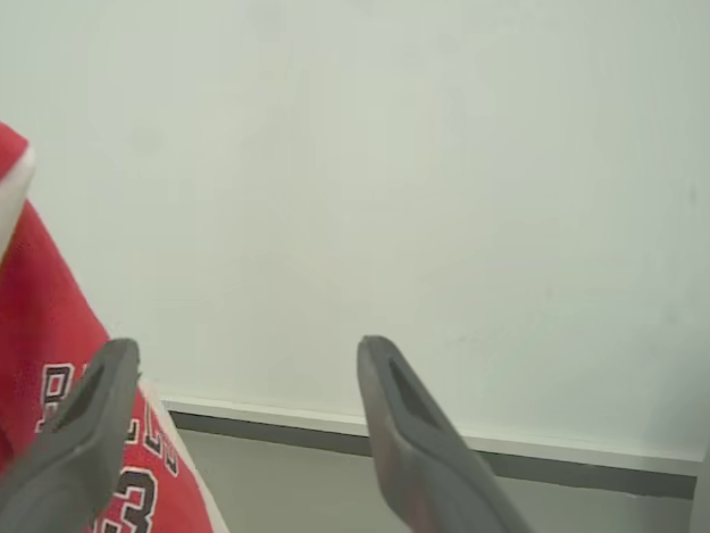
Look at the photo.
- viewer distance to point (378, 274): 670 mm.
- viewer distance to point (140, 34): 617 mm.
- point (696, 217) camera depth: 567 mm.
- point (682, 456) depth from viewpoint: 663 mm.
